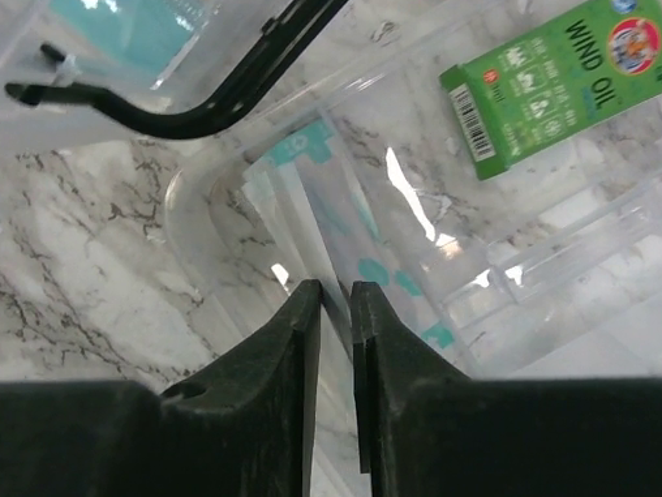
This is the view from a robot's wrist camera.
Input: which one closer to camera, point <639, 257> or point <630, 461>?
Output: Point <630, 461>.
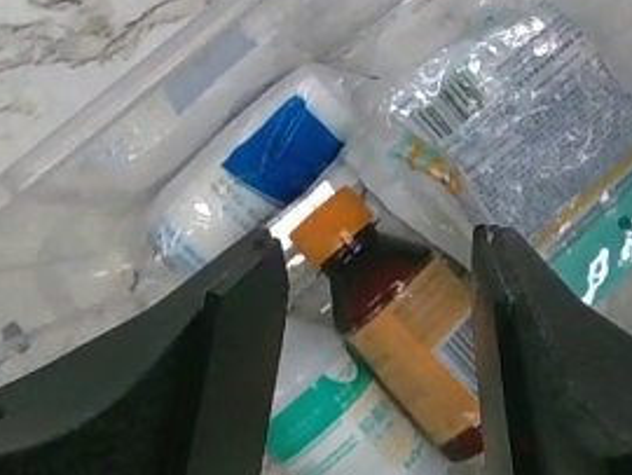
Input: which one closer to camera, point <326, 307> or point <548, 207>?
Output: Point <548, 207>.
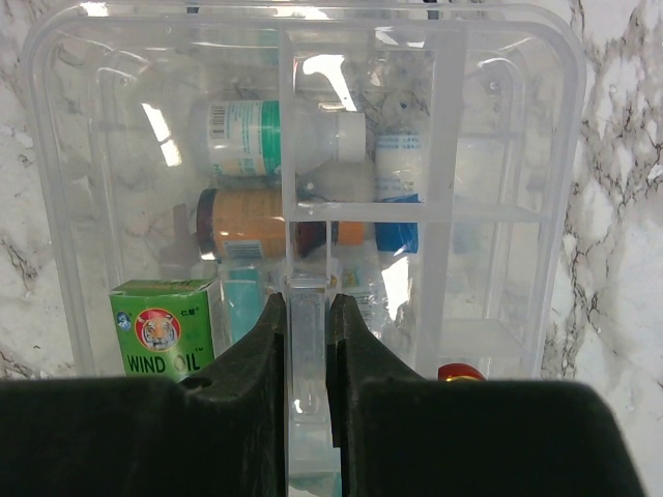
Input: which one closer to camera, point <29, 299> or point <520, 92>?
Output: Point <520, 92>.
